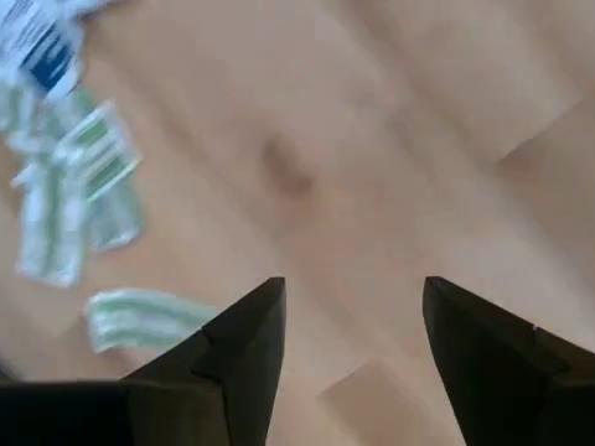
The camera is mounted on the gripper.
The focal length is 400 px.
The 3D distance between the spot at x=298, y=372 and the spot at x=217, y=294 comes to 61 millimeters.
From where the picture was taken, the spot at x=558, y=236 is about 164 millimeters away.
In camera coordinates, the spot at x=275, y=76 has a depth of 186 millimeters.
From the lens, the spot at x=217, y=294 is about 224 millimeters away.
The spot at x=169, y=290 and the spot at x=450, y=416 differ in depth, and the closer of them is the spot at x=450, y=416.
From the viewpoint of this photo, the spot at x=129, y=84 is 210 millimeters away.
